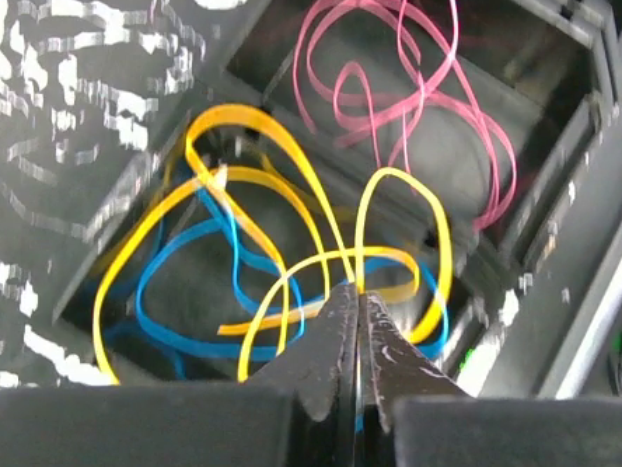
**Question:** How far would I have to move to get from point (x=520, y=56) to point (x=130, y=183) in a straight line?
[A] 10.2 cm [B] 20.1 cm
**Answer:** B

**Question:** Is point (x=130, y=183) more remote from the camera than point (x=600, y=358)?
[A] No [B] Yes
**Answer:** A

**Question:** Is it point (x=262, y=209) or point (x=94, y=306) that's closer to the camera?
[A] point (x=262, y=209) [B] point (x=94, y=306)
**Answer:** B

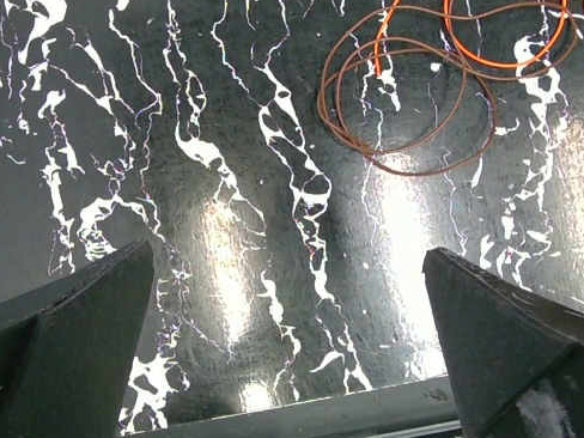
**Question:** How far would I have to move to get from point (x=381, y=297) to point (x=394, y=127) in a straight line?
[A] 20.3 cm [B] 10.9 cm
**Answer:** B

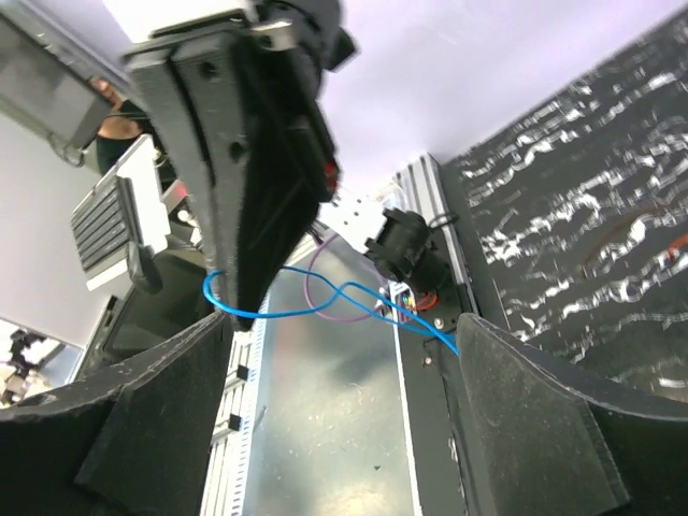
**Question:** How far would I have to move to get from point (x=380, y=39) to point (x=456, y=200) in a straight line?
[A] 14.6 cm [B] 20.7 cm [C] 29.3 cm
**Answer:** C

